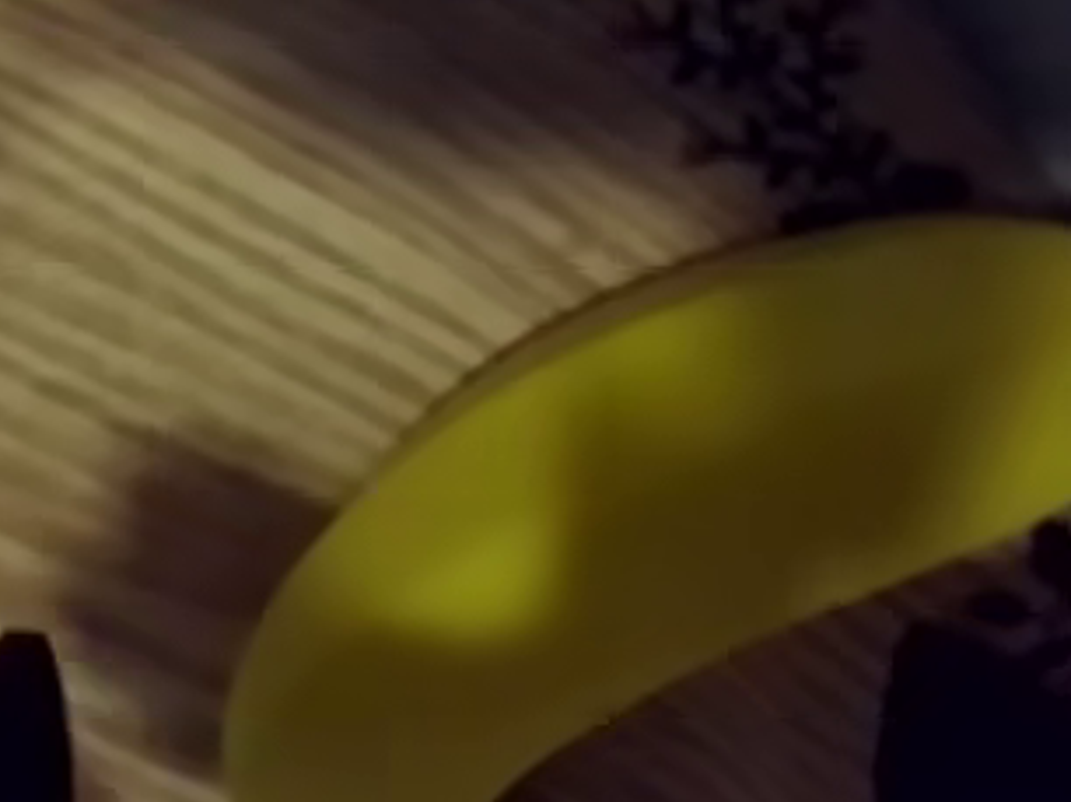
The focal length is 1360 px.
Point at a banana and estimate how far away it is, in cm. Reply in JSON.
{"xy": [743, 474], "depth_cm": 12.5}
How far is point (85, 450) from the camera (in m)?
0.181
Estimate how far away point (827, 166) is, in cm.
13.9
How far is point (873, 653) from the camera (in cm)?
15.9
